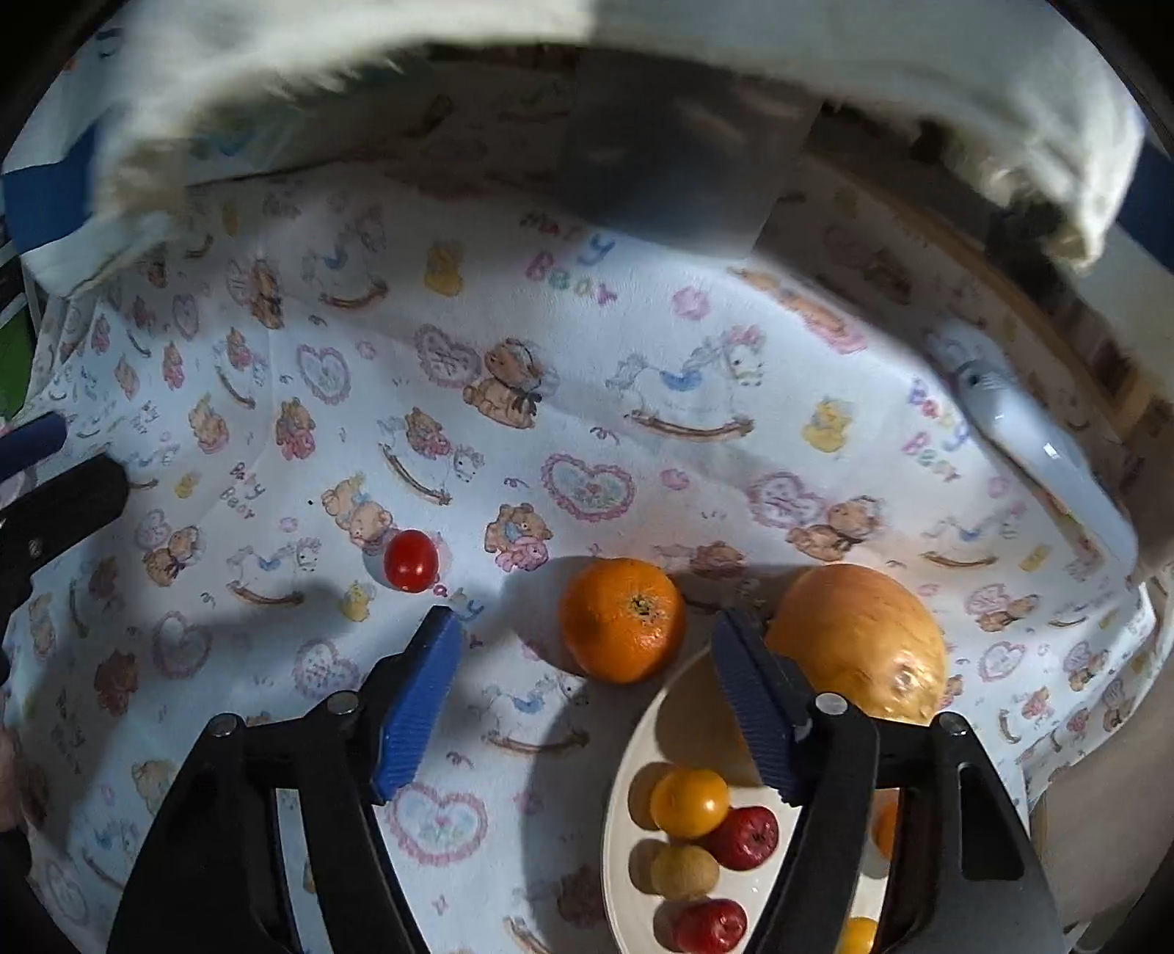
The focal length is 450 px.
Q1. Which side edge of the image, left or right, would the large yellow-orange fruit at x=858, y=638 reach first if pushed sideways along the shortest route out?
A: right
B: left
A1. A: right

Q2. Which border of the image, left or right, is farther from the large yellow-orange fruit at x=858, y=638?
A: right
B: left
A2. B: left

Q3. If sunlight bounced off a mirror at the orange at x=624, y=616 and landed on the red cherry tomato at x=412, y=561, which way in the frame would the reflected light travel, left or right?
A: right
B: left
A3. B: left

